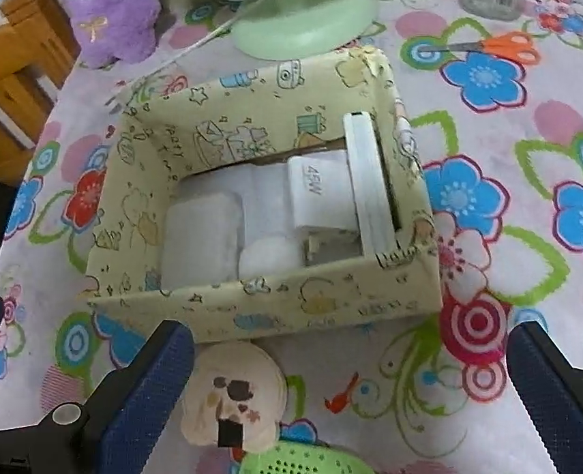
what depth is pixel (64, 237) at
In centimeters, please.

37.9 cm, roughly.

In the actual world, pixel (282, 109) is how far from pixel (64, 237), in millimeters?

That's roughly 257 mm.

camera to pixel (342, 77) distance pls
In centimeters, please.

Depth: 26.8 cm.

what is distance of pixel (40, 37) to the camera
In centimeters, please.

It's roughly 49.4 cm from the lens.

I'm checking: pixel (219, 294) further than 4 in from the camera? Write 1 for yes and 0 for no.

1

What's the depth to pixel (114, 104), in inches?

It's roughly 17.8 in from the lens.

